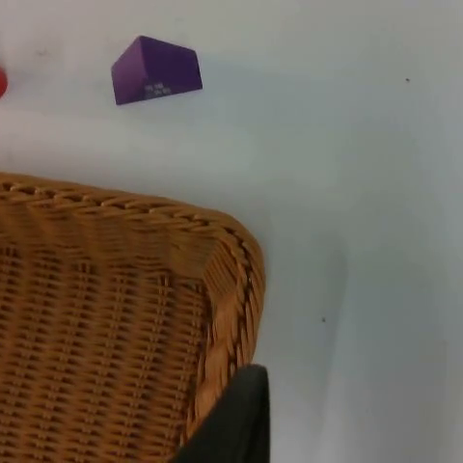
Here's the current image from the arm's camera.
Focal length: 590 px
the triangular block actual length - 5.9 centimeters
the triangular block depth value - 37.1 centimeters
